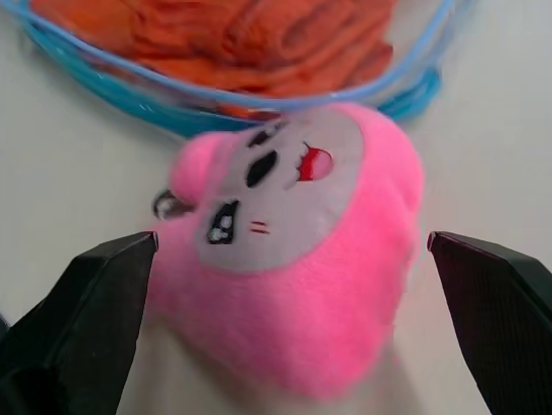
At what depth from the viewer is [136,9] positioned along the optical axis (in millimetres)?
223

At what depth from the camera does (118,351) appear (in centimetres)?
7.4

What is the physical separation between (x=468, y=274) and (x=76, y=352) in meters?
0.078

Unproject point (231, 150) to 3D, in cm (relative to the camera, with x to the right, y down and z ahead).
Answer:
(-1.5, -1.9, 13.3)

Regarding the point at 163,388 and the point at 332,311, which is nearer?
the point at 332,311

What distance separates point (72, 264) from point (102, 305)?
11 mm

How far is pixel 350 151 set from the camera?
11.2 cm

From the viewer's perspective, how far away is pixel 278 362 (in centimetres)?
10.0

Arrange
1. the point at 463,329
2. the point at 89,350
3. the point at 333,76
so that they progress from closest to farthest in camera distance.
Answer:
the point at 89,350 → the point at 463,329 → the point at 333,76

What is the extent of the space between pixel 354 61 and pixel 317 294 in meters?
0.141

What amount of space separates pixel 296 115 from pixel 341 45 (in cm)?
9.3

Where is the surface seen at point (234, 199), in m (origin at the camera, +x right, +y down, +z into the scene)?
(-0.011, -0.002, 0.112)

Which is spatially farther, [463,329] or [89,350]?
[463,329]

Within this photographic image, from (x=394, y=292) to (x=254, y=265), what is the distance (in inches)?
1.45

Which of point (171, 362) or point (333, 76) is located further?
point (333, 76)

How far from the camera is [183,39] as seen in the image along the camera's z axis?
206 millimetres

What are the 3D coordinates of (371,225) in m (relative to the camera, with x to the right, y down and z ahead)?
(0.025, 0.005, 0.103)

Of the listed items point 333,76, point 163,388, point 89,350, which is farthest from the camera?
point 333,76

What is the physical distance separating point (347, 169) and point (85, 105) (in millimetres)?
173

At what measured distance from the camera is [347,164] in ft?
0.366

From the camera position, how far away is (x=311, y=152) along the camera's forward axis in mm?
115

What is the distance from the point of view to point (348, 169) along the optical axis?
0.364ft

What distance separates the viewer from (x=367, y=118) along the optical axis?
0.374ft
